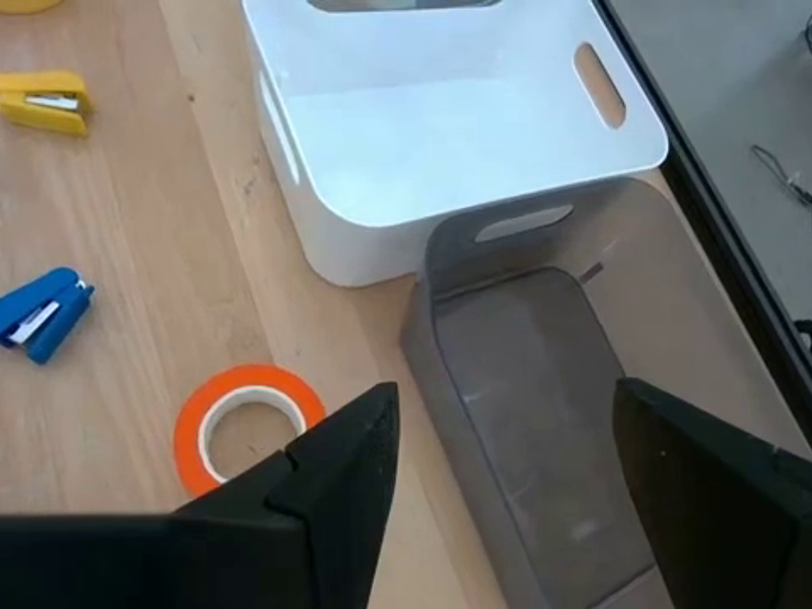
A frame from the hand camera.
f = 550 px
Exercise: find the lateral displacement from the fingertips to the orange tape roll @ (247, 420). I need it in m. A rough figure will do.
Should be 0.10 m left.
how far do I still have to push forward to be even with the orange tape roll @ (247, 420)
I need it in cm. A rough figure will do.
Roughly 12 cm.
